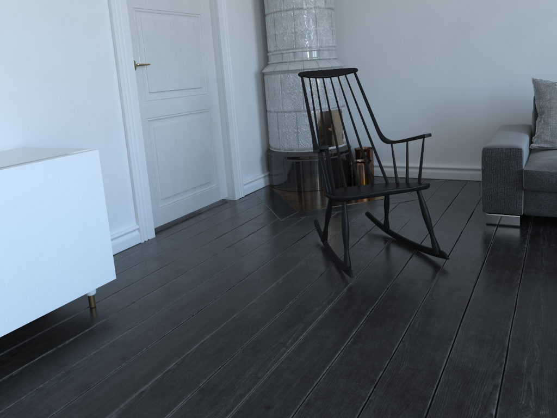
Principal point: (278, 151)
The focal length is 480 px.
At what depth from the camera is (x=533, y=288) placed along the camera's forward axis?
208cm

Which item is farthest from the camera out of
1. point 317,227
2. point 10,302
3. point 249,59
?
point 249,59

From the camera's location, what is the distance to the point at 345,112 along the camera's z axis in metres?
4.23

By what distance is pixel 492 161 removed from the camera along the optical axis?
2824 mm

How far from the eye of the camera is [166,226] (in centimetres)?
338

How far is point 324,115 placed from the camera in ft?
13.1

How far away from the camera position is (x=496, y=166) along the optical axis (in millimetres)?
2818

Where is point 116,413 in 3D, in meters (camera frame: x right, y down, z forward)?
(-0.50, 0.81, 1.49)

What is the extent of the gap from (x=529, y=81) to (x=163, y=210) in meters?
2.91

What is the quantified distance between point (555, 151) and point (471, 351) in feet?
6.12

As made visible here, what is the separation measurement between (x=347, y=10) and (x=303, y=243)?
2.36 metres

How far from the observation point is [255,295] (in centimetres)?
222

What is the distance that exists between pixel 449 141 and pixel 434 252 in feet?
6.09

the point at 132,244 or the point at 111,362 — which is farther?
the point at 132,244

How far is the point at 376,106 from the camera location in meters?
4.32

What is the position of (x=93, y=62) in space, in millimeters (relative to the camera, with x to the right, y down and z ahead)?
(-1070, -514, 2766)

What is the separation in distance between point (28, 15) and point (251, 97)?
204 cm

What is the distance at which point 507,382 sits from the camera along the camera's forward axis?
1494 mm

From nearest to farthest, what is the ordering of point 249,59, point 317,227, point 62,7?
point 62,7 < point 317,227 < point 249,59

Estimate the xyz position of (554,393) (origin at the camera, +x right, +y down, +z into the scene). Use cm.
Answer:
(82, 72, 143)

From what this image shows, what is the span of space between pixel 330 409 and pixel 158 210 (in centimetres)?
215

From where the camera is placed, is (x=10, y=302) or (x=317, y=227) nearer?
(x=10, y=302)

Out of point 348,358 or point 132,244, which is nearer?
point 348,358
